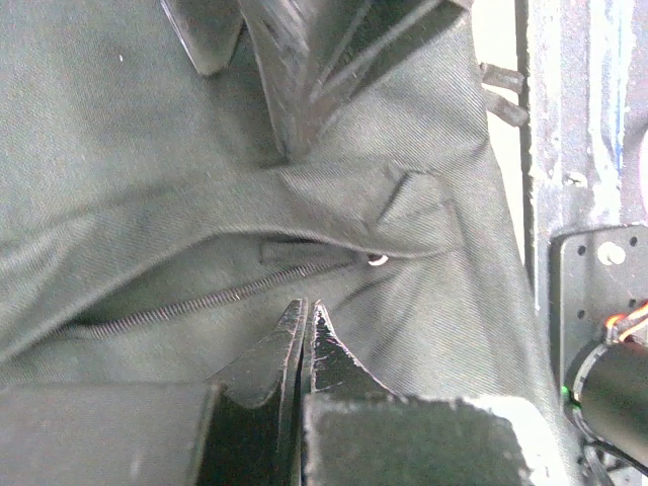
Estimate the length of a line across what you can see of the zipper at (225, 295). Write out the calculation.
Physical size ≈ 12.9 cm
Opposite edges: (62, 337), (356, 263)
Apparent size = √((356 − 62)² + (337 − 263)²) = 303 px
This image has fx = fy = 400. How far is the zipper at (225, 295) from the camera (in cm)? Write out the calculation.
Depth = focal length × physical size ÷ apparent size = 400 × 12.9 ÷ 303 = 17.0 cm
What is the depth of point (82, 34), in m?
0.159
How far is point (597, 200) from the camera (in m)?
0.242
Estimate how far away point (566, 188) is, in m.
0.236
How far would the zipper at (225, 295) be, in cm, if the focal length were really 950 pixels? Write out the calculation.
Depth = focal length × physical size ÷ apparent size = 950 × 12.9 ÷ 303 = 40.4 cm
